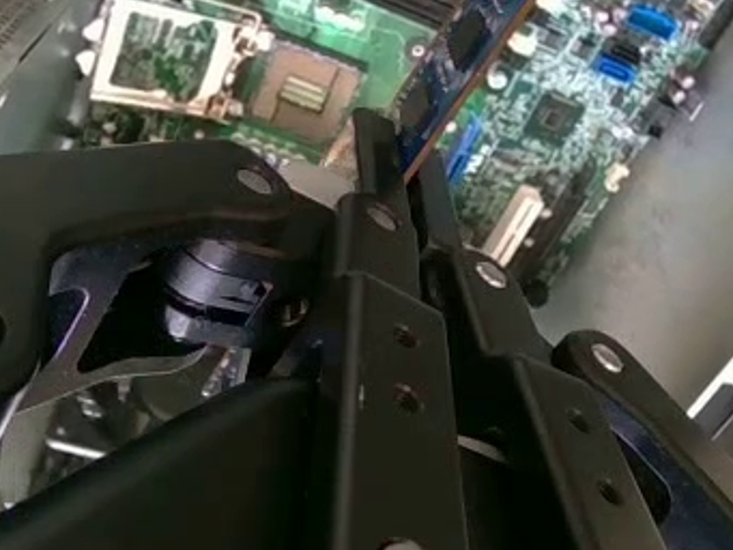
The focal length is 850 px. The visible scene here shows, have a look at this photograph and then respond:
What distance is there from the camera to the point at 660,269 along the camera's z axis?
0.365 m

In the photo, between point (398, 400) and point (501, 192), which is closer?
point (398, 400)

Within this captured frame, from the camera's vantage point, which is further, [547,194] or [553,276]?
[553,276]

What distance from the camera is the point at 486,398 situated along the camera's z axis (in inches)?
4.00

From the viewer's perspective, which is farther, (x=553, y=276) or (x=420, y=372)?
(x=553, y=276)

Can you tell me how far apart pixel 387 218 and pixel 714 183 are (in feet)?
0.852

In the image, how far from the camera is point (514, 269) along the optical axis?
42.7 cm

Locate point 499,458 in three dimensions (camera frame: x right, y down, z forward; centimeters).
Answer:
(1.4, 2.0, 9.5)

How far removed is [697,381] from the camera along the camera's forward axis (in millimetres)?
324

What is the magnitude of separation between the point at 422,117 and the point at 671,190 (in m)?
0.258

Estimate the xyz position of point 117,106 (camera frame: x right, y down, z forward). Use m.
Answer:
(-0.111, -0.075, 0.372)

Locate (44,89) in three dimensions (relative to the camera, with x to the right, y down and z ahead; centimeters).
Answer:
(-11.4, -6.6, 29.5)

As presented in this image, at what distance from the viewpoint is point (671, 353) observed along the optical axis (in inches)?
13.54

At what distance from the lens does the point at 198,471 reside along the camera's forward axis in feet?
0.242

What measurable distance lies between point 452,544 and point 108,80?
310 millimetres

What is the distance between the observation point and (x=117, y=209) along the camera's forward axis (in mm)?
93

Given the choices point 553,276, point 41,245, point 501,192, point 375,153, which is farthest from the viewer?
point 553,276

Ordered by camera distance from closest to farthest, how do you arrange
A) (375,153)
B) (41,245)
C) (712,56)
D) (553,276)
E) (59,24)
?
(41,245)
(375,153)
(59,24)
(712,56)
(553,276)

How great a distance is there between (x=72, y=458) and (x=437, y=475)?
0.258 metres

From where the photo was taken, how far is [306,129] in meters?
0.380

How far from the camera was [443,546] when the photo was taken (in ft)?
0.236

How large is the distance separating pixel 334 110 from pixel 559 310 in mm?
156
